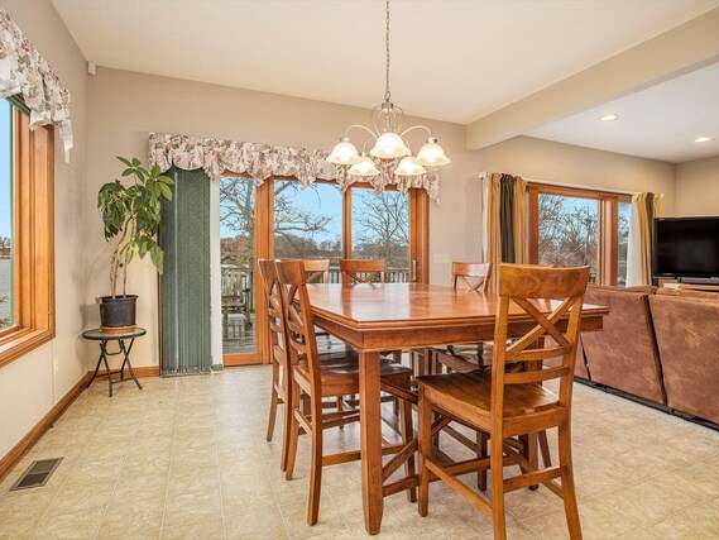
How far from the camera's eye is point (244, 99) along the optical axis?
4.01 metres

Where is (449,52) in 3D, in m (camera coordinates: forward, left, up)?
(3.26, -0.72, 1.74)

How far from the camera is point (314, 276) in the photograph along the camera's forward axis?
3.07 meters

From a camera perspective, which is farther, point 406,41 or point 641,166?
point 641,166

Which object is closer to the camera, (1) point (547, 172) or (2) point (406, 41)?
(2) point (406, 41)

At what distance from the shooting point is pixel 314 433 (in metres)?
1.66

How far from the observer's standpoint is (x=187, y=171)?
12.4 ft

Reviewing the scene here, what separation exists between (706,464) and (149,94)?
4800 millimetres

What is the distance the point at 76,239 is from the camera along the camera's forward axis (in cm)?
326

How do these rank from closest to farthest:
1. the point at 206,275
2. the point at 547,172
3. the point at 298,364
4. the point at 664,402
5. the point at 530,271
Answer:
the point at 530,271
the point at 298,364
the point at 664,402
the point at 206,275
the point at 547,172

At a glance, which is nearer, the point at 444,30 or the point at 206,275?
the point at 444,30

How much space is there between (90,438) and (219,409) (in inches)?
30.4

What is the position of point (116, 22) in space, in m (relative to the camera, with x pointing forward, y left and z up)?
(2.92, 1.73, 1.76)

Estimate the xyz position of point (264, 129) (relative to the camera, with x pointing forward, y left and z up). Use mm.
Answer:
(4083, 945, 1398)

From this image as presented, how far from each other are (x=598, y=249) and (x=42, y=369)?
22.5 feet

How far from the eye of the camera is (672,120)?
4691 mm

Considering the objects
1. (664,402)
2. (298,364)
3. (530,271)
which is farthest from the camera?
(664,402)

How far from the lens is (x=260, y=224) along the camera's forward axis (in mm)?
4138

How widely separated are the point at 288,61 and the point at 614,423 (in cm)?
363

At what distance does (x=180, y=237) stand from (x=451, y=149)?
10.6ft

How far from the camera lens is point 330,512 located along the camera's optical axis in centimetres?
172

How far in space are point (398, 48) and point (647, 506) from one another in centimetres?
325

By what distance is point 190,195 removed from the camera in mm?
3779
